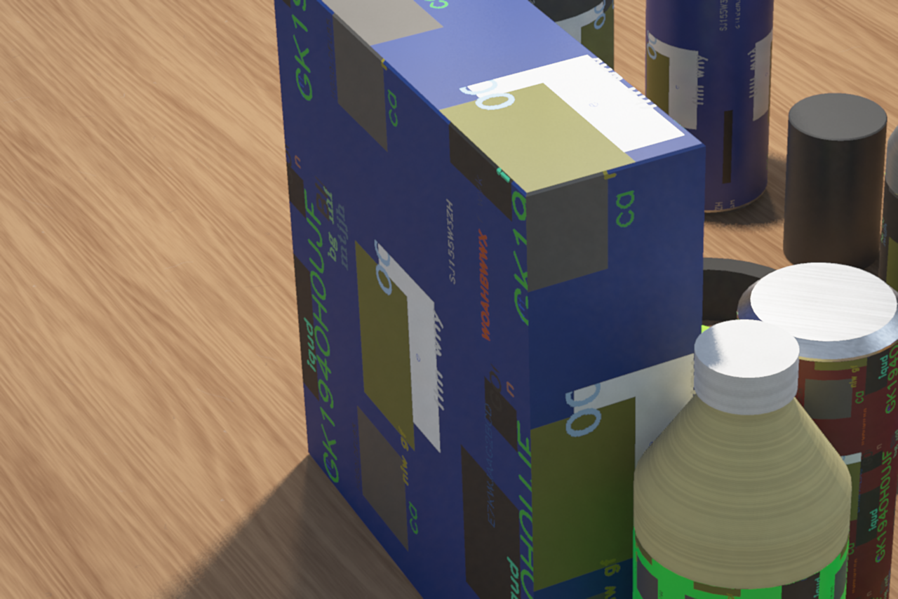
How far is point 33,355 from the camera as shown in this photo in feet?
3.448

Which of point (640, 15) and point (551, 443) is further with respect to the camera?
point (640, 15)

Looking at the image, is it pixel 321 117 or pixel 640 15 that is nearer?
pixel 321 117

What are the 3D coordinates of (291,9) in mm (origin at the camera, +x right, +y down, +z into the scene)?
(-52, -96, 874)

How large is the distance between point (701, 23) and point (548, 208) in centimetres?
34.7

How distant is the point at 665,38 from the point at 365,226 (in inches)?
10.35

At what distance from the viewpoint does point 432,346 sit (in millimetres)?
838

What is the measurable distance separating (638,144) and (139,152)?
1.542 feet

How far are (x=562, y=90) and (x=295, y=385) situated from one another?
0.272m

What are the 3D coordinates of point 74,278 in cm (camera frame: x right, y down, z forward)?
(-15.6, -0.9, 109.9)

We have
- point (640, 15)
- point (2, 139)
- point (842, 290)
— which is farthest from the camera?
point (640, 15)

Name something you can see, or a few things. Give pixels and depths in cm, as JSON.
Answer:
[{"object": "cylinder", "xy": [834, 180], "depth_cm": 105.8}]

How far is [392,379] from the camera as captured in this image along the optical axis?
2.890ft

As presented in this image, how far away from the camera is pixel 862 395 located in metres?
0.808

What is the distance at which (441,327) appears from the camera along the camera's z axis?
0.827 m

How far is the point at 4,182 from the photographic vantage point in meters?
1.170

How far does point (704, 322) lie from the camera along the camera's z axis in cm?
105.6

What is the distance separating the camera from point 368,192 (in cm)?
85.4
